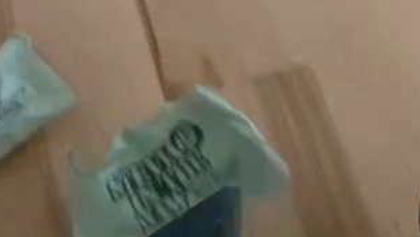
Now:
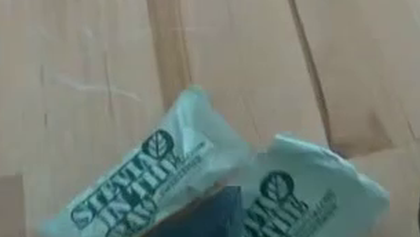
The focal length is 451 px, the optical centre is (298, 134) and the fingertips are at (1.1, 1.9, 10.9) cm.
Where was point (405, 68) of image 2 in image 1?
[238, 13]
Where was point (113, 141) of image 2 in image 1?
out of view
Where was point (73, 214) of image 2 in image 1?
out of view
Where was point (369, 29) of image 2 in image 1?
out of view
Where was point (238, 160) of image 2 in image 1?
[63, 105]
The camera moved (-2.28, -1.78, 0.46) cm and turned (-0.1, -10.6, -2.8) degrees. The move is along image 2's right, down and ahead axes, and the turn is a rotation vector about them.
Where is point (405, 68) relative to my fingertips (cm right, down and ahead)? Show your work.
Same point in image 1: (238, 13)
Lens distortion: small
Without the rotation = (238, 13) rotated by (0.1, 10.6, 2.8) degrees = (328, 12)
Disparity in x = 328 - 405 = -77 px
Pixels from centre = 328 - 298 = 30 px
Depth = (focal length · move right - pixels from centre · move ahead) / disparity = (451 · (-2.28) - 30 · 0.46) / (-77) = (-1028.28 - 13.8) / (-77) = -1042.08 / (-77) = 13.5 cm
Right of the camera = (x - centre x) · depth / focal length = (405 - 298) · 13.5 / 451 = 3.2 cm
Down from the camera = (y - centre y) · depth / focal length = (68 - 134) · 13.5 / 451 = -2.0 cm
From the fingertips = (right, down, depth) - fingertips = (3.2, -2.0, 13.5) - (1.1, 1.9, 10.9) = (2.1, -3.9, 2.6) cm
Between the fingers? no
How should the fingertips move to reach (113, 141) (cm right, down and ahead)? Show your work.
Same point in image 1: out of view, so can't triangulate
Estimated depth ≈ 12.9 cm
Right of the camera = (x - centre x) · depth / focal length = (113 - 298) · 12.9 / 451 = -5.3 cm
Down from the camera = (y - centre y) · depth / focal length = (141 - 134) · 12.9 / 451 = 0.2 cm
From the fingertips = (right, down, depth) - fingertips = (-5.3, 0.2, 12.9) - (1.1, 1.9, 10.9) = (-6.4, -1.7, 2.0) cm
Between the fingers? no
